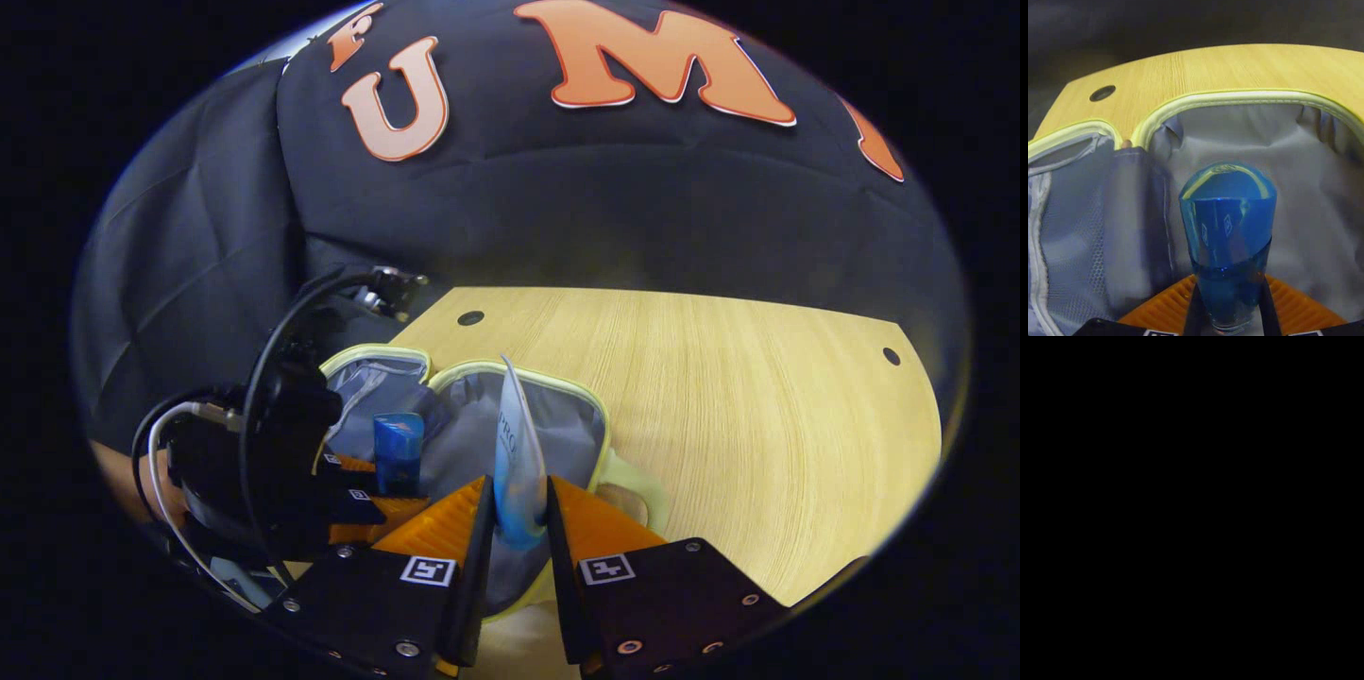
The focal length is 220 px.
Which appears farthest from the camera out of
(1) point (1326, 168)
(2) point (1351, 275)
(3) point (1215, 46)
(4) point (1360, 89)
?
(3) point (1215, 46)

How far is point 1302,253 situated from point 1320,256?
19mm

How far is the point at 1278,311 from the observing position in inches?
3.13

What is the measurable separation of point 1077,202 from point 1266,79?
358 millimetres

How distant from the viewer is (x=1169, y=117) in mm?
233

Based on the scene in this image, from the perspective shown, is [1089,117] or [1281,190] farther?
[1089,117]

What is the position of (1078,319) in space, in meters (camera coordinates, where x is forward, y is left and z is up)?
(0.125, 0.114, -0.145)

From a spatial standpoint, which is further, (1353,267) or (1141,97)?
(1141,97)

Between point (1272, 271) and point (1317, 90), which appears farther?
point (1317, 90)

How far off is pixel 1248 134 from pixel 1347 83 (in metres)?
0.284

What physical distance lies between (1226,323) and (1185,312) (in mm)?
47

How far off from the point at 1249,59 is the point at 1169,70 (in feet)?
0.540

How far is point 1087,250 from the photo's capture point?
6.69 inches

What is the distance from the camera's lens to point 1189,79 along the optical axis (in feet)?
1.203

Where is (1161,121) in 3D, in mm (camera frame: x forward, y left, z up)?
(231, 39, 57)

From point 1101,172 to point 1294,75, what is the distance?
0.368 metres

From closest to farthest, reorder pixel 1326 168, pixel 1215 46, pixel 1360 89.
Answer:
1. pixel 1326 168
2. pixel 1360 89
3. pixel 1215 46

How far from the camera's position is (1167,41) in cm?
41.1

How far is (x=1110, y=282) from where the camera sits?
12.4cm

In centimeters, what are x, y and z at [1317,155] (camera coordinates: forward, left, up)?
(21.6, -13.6, 1.8)

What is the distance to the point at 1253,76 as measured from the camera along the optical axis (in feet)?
1.154

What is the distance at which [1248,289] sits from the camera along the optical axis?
0.096 meters

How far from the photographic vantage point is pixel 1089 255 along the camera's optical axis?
16.6 cm
